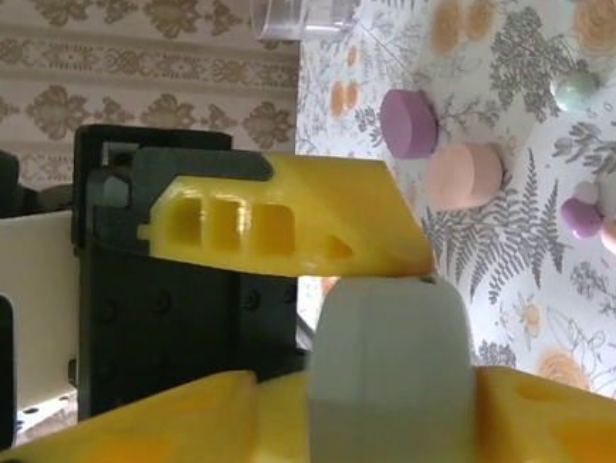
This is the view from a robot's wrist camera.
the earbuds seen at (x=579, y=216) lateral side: right
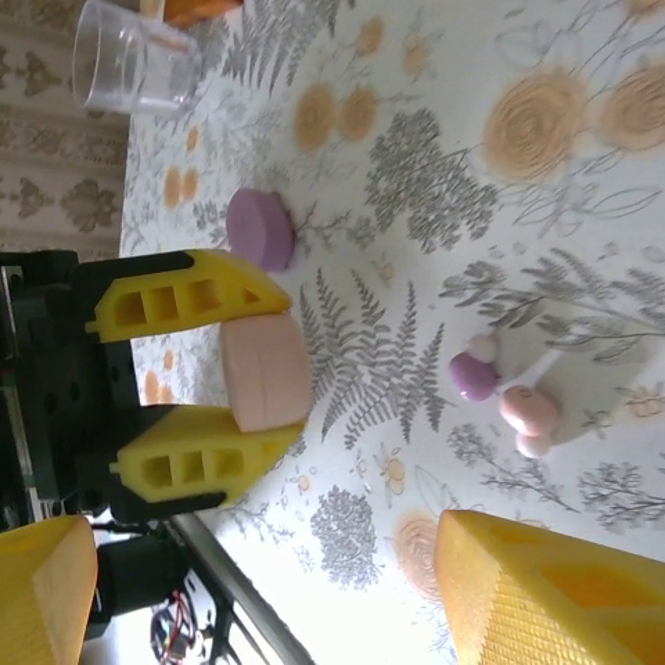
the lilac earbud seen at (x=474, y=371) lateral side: right
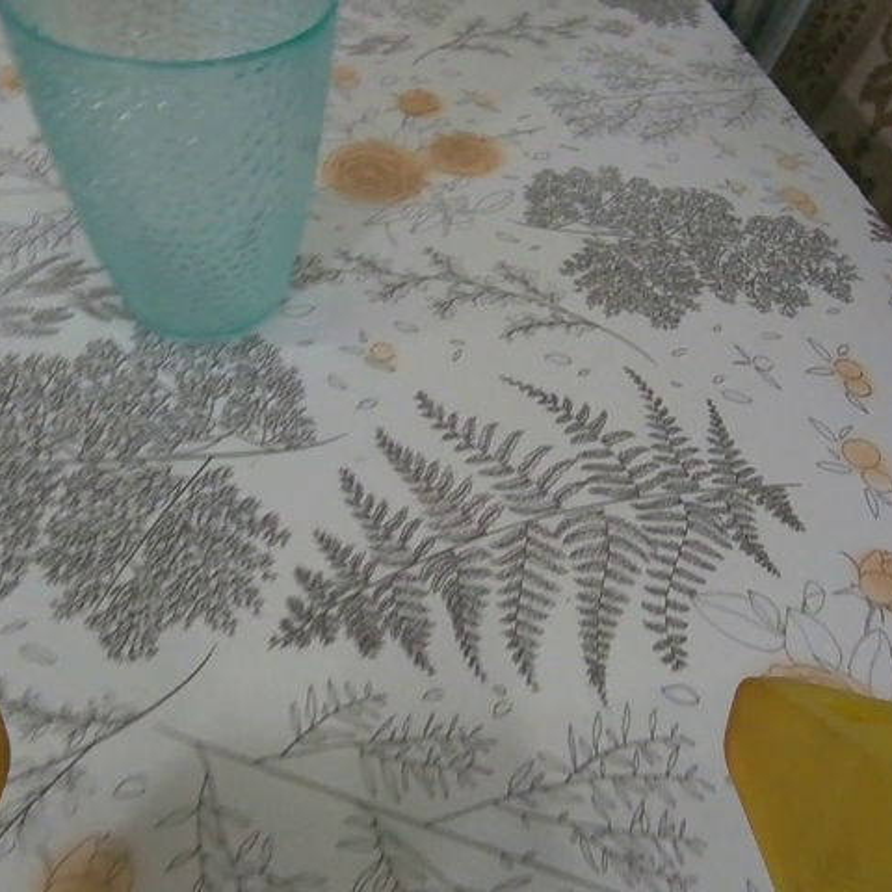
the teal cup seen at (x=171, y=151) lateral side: left
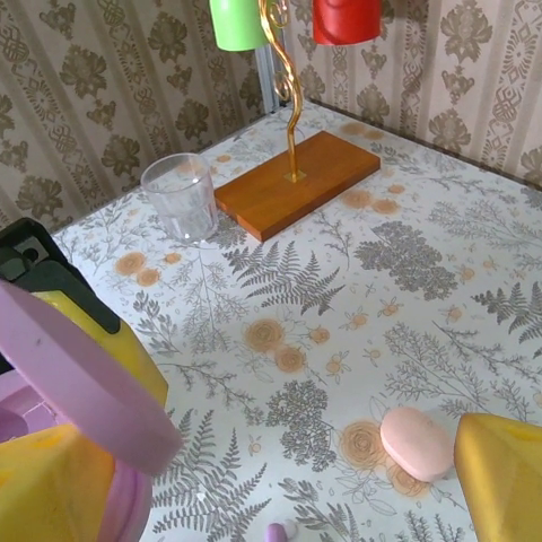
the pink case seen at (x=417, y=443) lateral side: right
